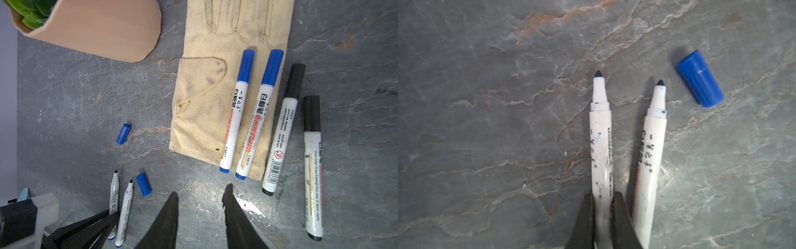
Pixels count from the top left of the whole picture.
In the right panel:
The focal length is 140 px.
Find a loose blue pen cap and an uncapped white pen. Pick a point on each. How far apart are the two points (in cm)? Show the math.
Loose blue pen cap: at (699, 78), depth ≈ 8.8 cm
Uncapped white pen: at (600, 138), depth ≈ 8.4 cm
Gap in the image plane ≈ 7.2 cm
Depth gap = 8.8 - 8.4 = 0.4 cm
Total distance = √(gap in the image plane² + depth gap²) = √(7.2² + 0.4²) = 7.2 cm
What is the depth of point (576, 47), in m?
0.09
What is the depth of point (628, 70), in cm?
9.5
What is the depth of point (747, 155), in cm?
10.8
